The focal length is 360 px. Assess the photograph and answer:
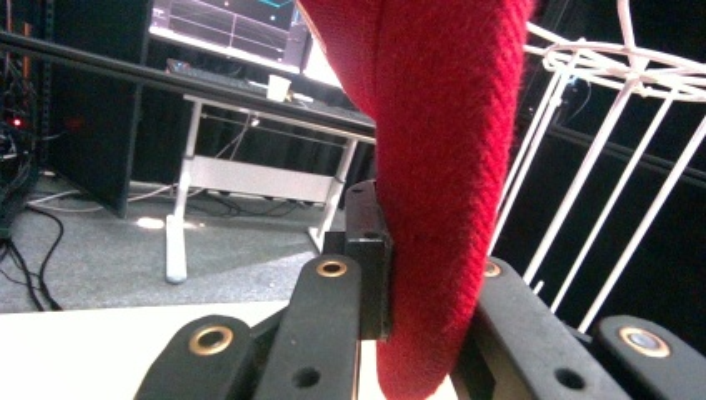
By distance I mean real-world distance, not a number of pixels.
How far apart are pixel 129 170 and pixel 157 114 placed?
464mm

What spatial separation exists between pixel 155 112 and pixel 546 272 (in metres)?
1.834

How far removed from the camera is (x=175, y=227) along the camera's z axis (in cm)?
158.7

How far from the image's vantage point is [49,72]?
1.449 m

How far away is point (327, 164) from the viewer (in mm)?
2031

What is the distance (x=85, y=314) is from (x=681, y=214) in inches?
55.56

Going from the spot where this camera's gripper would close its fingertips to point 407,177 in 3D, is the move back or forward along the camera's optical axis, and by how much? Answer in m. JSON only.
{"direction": "back", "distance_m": 0.043}

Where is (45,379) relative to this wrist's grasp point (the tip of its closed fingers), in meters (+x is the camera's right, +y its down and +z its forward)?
(-0.290, 0.156, 0.214)

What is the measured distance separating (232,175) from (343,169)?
1.709 feet

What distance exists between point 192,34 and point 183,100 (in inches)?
15.09

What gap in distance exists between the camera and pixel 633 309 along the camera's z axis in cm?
112.1

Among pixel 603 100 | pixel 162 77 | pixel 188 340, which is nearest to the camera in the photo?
pixel 188 340

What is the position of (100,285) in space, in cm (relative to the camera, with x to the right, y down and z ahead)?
(-85.8, 29.0, 121.8)

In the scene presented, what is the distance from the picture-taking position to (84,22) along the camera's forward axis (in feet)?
4.283

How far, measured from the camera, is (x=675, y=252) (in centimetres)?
105.3

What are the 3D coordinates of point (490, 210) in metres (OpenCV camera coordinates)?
(0.023, 0.002, 0.062)

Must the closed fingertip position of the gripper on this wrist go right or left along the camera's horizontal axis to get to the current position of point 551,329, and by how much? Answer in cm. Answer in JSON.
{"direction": "right", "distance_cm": 2.3}

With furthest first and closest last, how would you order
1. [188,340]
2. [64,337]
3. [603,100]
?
[603,100], [64,337], [188,340]

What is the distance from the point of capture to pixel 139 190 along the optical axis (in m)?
1.810

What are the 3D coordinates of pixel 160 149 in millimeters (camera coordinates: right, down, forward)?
(-962, -256, 1797)

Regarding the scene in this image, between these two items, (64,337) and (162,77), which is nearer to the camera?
(64,337)

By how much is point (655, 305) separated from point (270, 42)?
1.680 m

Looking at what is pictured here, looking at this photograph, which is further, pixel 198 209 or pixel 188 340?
pixel 198 209

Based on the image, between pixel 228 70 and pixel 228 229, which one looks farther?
pixel 228 229

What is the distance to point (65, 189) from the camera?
5.377 ft

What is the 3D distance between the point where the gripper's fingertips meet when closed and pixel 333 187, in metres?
1.720

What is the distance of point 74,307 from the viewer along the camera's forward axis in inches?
43.62
